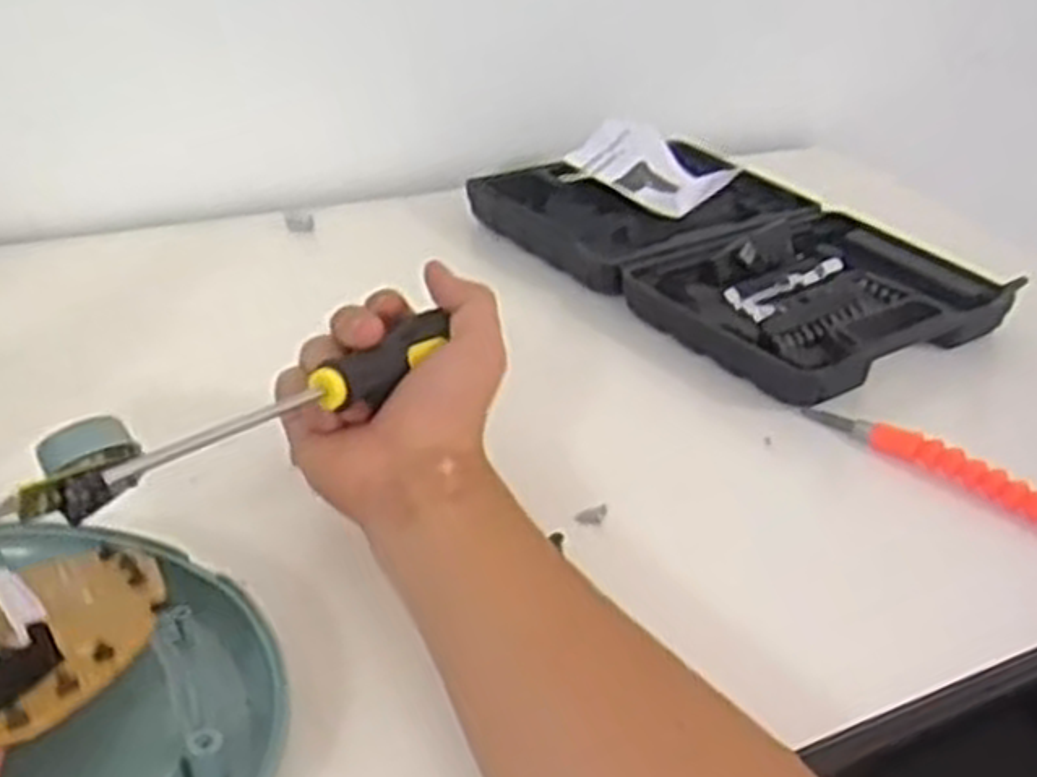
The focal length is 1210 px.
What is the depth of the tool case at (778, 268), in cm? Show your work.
Edge pixels: (514, 171), (952, 348)
Physical size parallel to the image plane: about 32.4 cm
Apparent size = sqrt((952 - 514)^2 + (348 - 171)^2) = 472 px
Distance = focal length * physical size / apparent size = 1210 * 32.4 / 472 = 83.1 cm
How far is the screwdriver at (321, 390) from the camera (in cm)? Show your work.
Edge pixels: (25, 511), (450, 320)
Physical size parallel to the image plane: about 19.2 cm
Apparent size = sqrt((450 - 25)^2 + (511 - 320)^2) = 466 px
Distance = focal length * physical size / apparent size = 1210 * 19.2 / 466 = 49.9 cm
